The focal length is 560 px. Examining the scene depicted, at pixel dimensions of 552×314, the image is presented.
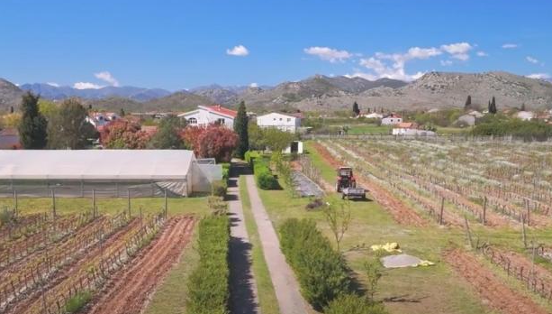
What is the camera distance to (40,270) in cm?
1794

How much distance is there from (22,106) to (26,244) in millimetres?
40727

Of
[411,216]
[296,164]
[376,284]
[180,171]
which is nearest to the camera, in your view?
[376,284]

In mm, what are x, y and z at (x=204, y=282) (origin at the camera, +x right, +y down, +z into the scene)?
(-1774, 3137, 13681)

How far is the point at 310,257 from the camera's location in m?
15.7

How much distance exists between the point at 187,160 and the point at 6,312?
23.5 metres

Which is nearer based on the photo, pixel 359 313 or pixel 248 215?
pixel 359 313

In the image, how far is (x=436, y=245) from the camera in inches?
912

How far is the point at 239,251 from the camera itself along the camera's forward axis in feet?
72.4

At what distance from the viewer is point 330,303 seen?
13.1 m

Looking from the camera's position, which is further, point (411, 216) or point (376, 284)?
point (411, 216)

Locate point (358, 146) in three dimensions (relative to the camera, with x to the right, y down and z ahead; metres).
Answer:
(10.97, -1.34, 75.12)

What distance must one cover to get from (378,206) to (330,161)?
27836 millimetres

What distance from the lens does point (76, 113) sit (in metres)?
56.0

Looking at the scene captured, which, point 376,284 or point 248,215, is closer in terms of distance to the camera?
point 376,284

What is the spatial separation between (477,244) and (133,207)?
717 inches

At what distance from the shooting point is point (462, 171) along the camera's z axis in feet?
153

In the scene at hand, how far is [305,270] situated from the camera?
15389mm

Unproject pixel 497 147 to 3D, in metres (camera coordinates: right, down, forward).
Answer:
(28.00, -1.14, 72.88)

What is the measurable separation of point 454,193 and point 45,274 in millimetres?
26586

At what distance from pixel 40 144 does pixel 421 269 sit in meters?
48.9

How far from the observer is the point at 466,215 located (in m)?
28.8

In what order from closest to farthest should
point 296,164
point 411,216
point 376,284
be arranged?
point 376,284
point 411,216
point 296,164
